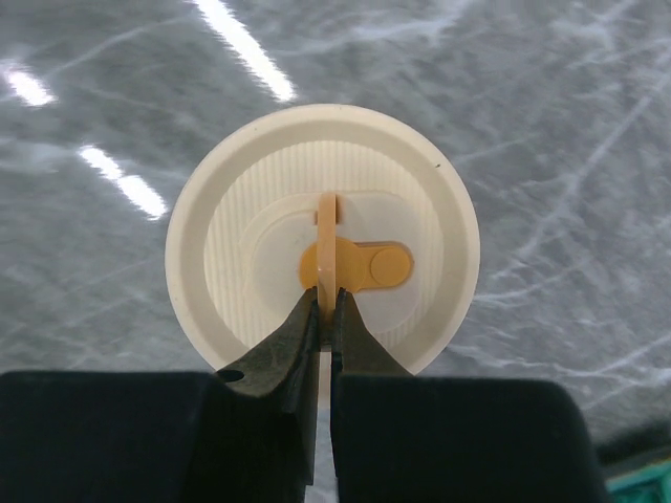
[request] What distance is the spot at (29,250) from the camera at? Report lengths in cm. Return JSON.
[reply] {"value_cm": 19.9}
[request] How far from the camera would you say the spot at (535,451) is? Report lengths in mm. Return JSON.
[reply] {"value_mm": 30}
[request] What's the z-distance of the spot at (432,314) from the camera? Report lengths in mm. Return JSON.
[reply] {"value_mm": 160}
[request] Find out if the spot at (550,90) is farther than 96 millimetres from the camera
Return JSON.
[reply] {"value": true}
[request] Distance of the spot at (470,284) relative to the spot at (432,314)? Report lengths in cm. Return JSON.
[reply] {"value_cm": 1.9}
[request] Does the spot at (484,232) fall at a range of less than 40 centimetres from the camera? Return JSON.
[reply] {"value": true}
